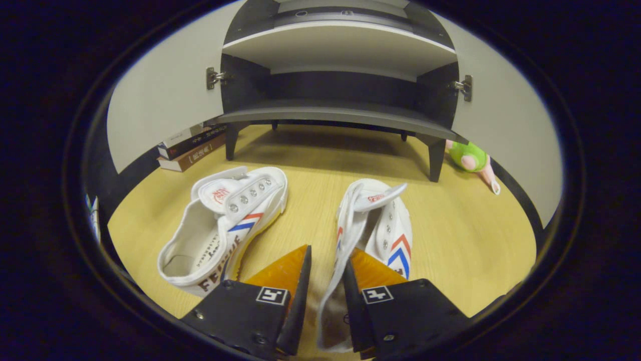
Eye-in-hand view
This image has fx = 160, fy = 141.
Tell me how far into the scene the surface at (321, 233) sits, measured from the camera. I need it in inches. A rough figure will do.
8 in

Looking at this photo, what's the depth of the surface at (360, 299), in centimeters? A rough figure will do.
6 cm

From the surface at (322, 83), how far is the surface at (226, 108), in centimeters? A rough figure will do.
30 cm

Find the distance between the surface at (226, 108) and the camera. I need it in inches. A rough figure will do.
11 in

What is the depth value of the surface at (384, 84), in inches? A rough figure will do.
15 in

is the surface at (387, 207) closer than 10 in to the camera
yes

